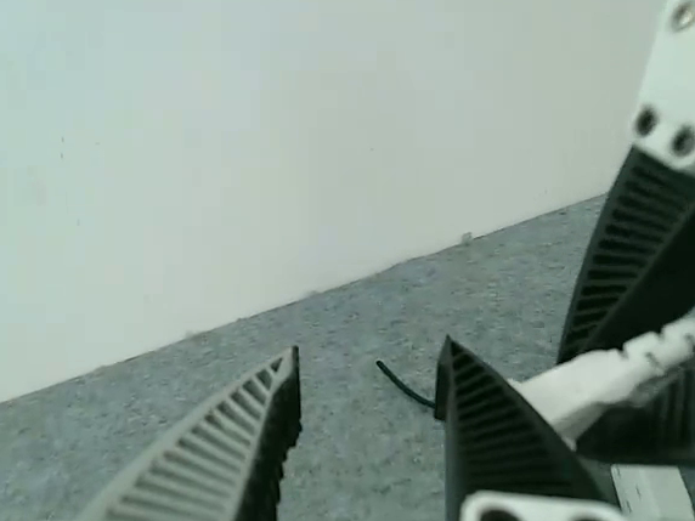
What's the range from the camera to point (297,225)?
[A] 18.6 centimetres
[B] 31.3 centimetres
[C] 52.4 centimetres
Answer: C
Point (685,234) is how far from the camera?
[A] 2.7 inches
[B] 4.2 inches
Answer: B
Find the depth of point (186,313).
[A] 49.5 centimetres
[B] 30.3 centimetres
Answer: A
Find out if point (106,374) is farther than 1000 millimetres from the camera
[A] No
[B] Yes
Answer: A
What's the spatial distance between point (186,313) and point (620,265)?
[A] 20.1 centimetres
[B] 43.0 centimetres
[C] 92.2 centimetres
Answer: B
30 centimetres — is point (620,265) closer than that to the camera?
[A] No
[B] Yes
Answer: B
